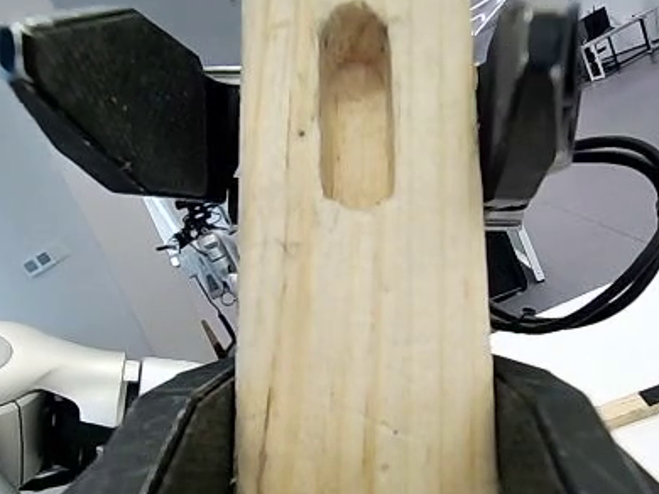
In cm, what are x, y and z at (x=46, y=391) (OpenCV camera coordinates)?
(-14.7, 7.6, 27.0)

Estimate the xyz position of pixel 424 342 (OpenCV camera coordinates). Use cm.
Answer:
(1.5, 1.5, 7.8)

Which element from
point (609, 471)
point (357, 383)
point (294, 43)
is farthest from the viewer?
point (294, 43)

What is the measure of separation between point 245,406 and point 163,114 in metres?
0.066

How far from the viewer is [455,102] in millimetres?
92

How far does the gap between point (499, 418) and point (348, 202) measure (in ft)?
0.143

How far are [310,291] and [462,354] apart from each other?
0.026 meters

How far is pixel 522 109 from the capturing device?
0.084 m

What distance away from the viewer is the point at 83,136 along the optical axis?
96 mm

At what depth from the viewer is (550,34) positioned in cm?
8.3

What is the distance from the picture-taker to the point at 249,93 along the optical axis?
9.6 centimetres

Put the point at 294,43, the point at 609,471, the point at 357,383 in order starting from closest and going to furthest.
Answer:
1. the point at 609,471
2. the point at 357,383
3. the point at 294,43

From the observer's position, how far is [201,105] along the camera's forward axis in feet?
0.417

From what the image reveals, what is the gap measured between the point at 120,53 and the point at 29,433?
23.5cm

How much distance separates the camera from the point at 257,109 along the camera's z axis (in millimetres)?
94

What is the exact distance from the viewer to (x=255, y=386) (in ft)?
0.254

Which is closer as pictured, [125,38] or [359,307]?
[359,307]

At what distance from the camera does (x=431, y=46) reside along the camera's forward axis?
96 mm

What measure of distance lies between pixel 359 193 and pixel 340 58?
2.8 centimetres

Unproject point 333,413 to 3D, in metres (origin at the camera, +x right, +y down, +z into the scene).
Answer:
(0.001, 0.025, 0.076)

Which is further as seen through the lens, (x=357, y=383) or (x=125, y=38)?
(x=125, y=38)
